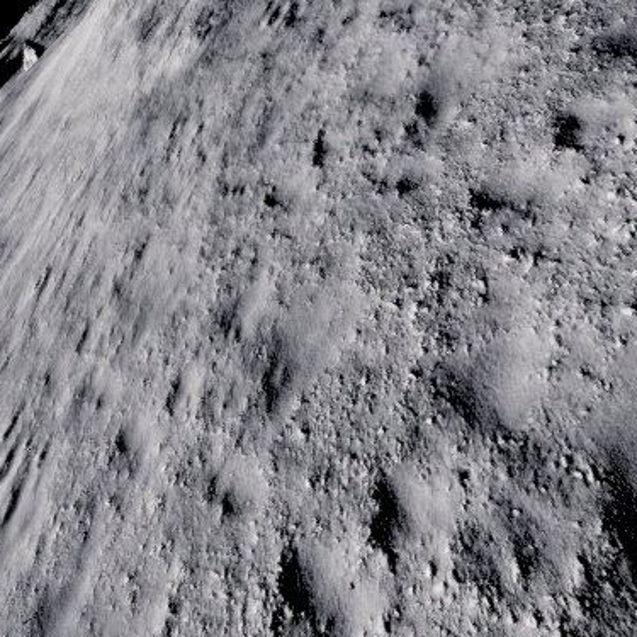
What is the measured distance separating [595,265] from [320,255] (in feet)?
11.8

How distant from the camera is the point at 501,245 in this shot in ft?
16.5

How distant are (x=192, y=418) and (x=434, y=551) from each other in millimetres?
3930

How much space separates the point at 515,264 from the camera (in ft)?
15.8

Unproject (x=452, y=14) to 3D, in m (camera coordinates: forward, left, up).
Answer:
(8.03, -2.07, 4.59)

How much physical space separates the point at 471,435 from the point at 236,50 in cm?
1313

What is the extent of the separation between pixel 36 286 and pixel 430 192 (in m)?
12.4

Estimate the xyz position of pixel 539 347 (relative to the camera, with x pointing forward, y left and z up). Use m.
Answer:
(4.21, -1.82, -0.23)

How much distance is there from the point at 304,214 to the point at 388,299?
261 cm

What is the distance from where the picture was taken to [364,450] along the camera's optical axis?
4917mm

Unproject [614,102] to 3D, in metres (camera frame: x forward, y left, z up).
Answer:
(5.00, -2.93, 2.13)

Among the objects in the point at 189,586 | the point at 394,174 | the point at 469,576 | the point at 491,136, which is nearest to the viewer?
the point at 469,576

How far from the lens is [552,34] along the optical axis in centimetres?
618

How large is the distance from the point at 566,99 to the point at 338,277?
3184 millimetres

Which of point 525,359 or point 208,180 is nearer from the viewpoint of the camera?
point 525,359

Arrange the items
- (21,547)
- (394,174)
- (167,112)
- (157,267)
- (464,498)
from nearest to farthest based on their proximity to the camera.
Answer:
(464,498), (394,174), (21,547), (157,267), (167,112)

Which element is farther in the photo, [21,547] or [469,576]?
[21,547]

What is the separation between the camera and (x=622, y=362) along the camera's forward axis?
368 centimetres

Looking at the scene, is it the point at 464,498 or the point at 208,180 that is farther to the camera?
the point at 208,180

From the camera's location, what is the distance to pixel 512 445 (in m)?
3.95

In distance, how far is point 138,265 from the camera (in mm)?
11036

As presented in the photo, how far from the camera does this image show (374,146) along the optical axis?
7539 millimetres

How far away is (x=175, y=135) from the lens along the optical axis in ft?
45.9
